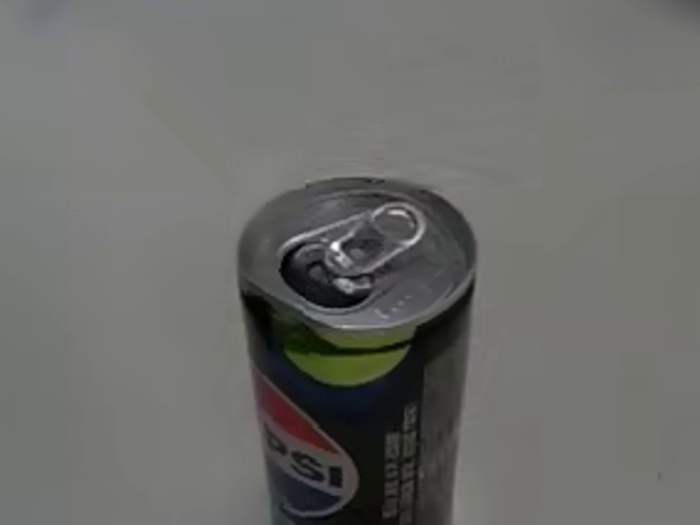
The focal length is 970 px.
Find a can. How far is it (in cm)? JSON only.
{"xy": [356, 324], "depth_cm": 19.5}
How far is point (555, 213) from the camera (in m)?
0.38
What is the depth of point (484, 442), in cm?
29.9
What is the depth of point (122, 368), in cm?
32.2
